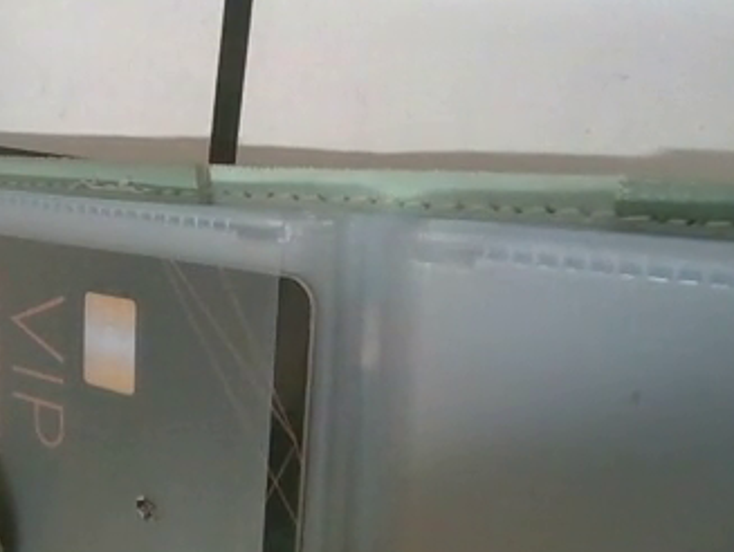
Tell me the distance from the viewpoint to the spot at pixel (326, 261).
About 8.5 centimeters
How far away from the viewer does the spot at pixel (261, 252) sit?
About 8.8 centimeters
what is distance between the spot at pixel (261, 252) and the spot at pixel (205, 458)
About 2.3 centimeters
